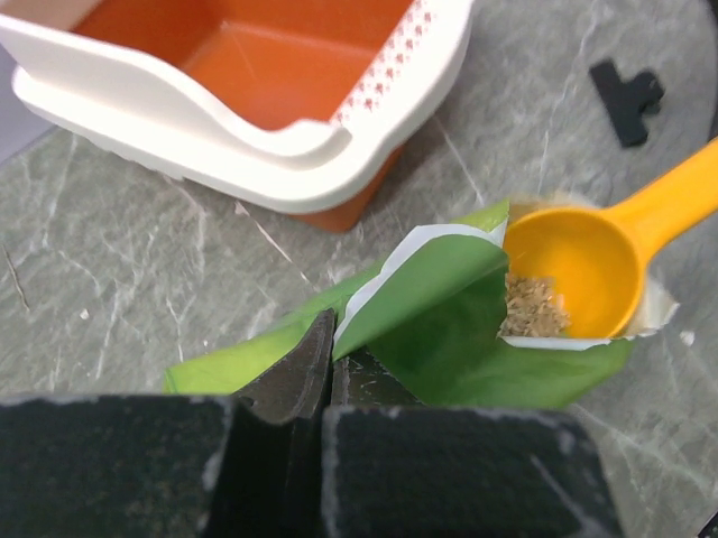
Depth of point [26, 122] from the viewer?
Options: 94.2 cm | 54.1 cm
54.1 cm
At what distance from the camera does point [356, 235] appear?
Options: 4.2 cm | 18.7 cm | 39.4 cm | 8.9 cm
39.4 cm
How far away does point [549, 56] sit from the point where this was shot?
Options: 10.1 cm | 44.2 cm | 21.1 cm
44.2 cm
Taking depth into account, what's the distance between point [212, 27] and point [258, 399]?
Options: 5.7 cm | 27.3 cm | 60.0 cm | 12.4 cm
60.0 cm
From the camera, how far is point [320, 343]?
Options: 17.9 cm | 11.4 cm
11.4 cm
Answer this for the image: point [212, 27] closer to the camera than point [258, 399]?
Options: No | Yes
No
